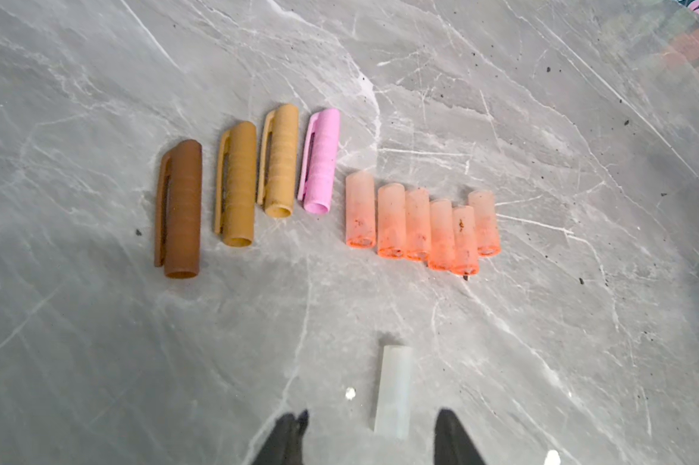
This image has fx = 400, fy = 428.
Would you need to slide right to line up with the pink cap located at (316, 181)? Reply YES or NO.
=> NO
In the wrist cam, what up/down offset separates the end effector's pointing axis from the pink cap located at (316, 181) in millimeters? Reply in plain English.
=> 7 mm up relative to the gripper axis.
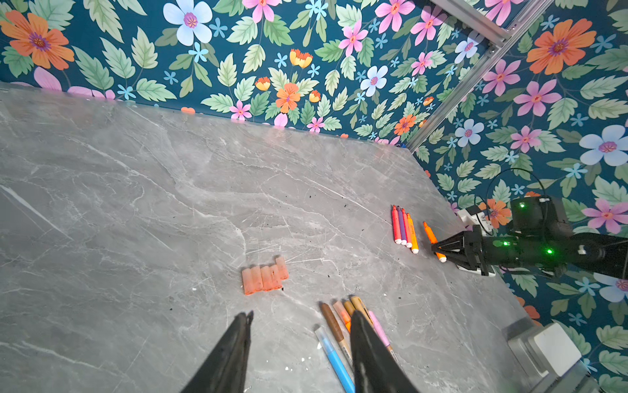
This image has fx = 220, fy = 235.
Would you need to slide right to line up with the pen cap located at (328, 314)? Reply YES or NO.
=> YES
